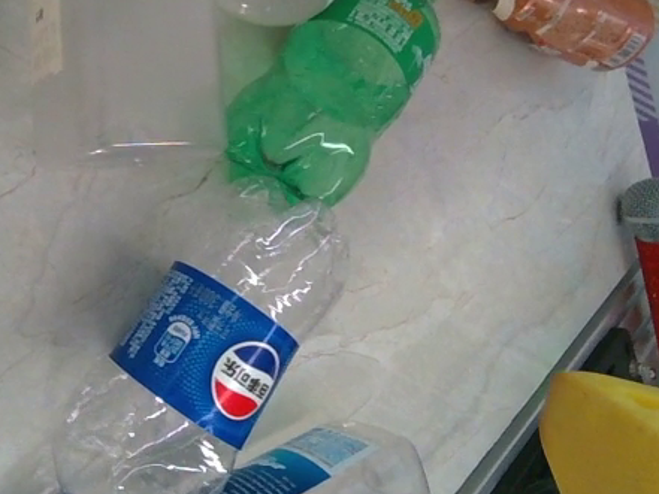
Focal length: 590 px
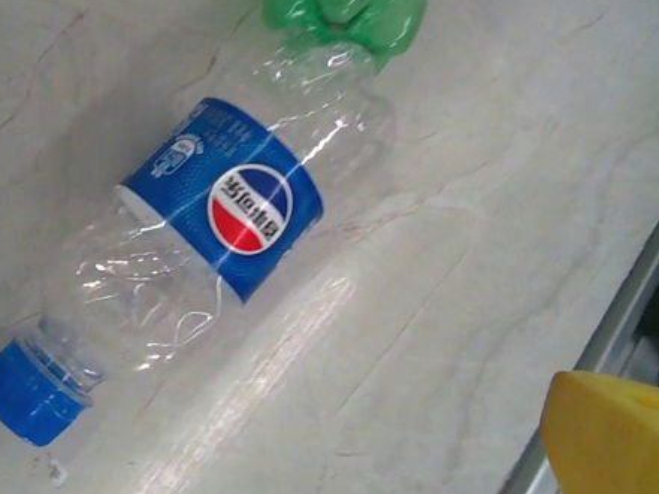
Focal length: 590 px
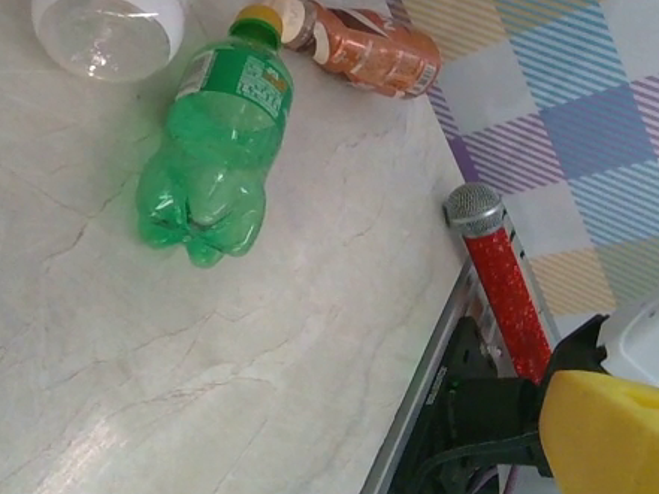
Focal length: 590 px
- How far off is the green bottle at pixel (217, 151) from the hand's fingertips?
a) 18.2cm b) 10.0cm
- a
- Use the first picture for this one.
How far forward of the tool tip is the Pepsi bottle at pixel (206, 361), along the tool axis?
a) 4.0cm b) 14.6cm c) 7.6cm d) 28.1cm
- c
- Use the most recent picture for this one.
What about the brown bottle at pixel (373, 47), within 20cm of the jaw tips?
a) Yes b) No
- b
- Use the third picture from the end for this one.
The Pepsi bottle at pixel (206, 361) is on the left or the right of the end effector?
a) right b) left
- b
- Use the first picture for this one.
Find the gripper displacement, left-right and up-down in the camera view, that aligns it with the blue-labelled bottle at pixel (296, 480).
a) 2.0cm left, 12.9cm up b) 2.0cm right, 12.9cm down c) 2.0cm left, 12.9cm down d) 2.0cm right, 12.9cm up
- b
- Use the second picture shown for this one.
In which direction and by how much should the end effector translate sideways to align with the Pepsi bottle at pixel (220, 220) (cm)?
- 0.7cm left
